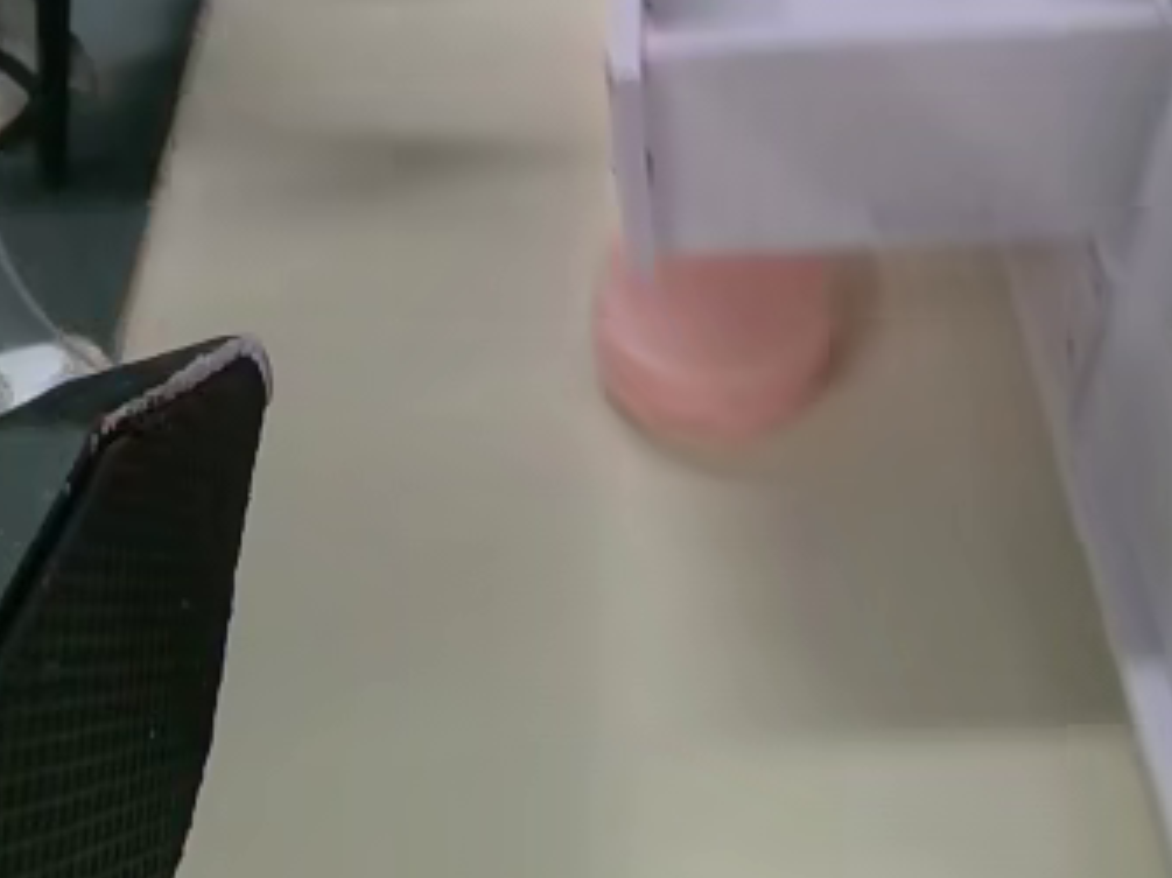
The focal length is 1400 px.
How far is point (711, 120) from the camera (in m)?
0.218
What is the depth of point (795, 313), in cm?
29.7
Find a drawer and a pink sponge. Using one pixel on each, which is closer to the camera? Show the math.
Drawer: at (949, 26), depth ≈ 20.6 cm
Pink sponge: at (715, 348), depth ≈ 29.6 cm
Compare the depths: 20.6 < 29.6
Closer to the camera: drawer
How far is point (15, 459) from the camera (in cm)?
7.2
